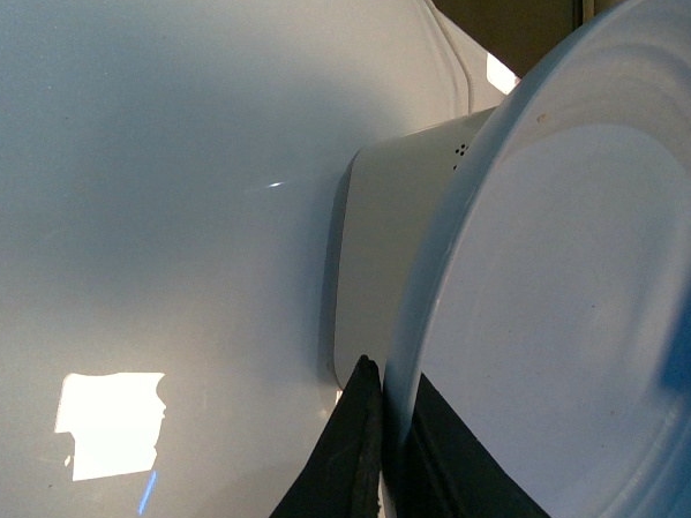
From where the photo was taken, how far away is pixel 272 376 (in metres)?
0.392

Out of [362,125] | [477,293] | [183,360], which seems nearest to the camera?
[477,293]

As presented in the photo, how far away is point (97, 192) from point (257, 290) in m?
0.141

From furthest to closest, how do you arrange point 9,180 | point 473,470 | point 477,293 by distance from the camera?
point 9,180, point 477,293, point 473,470

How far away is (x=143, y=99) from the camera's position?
13.23 inches

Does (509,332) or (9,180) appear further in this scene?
(9,180)

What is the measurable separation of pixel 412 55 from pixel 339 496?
0.545 meters

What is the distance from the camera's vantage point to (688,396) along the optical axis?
7.51 inches

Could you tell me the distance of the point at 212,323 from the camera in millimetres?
360

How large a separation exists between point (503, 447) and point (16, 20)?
1.174 feet

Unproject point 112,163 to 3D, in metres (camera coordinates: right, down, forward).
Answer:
(-0.162, -0.067, 0.319)

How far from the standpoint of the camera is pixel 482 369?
0.127 meters

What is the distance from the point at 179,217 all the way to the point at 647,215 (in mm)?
299

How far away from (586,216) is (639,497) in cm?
12.1

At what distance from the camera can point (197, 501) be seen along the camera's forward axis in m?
0.342

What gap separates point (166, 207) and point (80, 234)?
0.205 ft

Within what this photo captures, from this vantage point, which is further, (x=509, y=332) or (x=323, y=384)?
(x=323, y=384)

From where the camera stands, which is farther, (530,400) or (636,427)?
(636,427)

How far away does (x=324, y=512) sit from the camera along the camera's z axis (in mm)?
59

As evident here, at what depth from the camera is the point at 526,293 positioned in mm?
133

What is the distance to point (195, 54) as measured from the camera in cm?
36.5

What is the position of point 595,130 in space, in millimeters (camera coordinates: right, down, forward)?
(73, -37, 136)

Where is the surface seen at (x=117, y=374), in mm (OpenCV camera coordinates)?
(-157, 79, 312)
